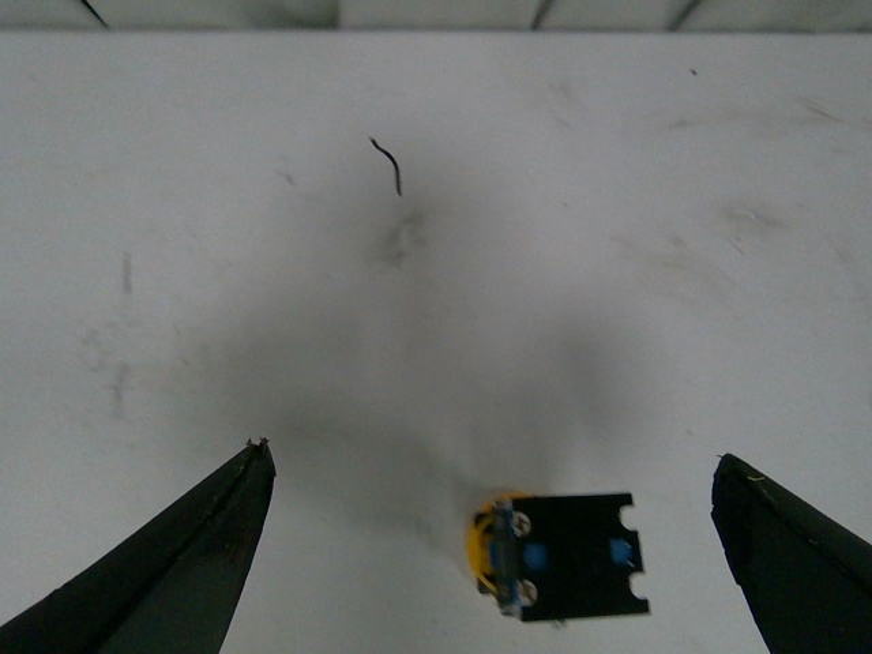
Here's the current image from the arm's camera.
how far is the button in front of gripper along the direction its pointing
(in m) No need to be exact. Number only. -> 0.01
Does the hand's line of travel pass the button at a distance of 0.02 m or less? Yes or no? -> No.
